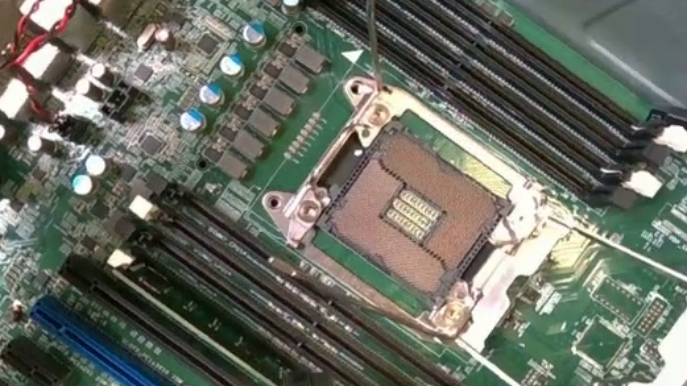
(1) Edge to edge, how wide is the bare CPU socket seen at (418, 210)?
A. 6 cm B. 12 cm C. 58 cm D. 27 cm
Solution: A
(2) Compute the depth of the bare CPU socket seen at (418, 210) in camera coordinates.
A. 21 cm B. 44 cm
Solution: A
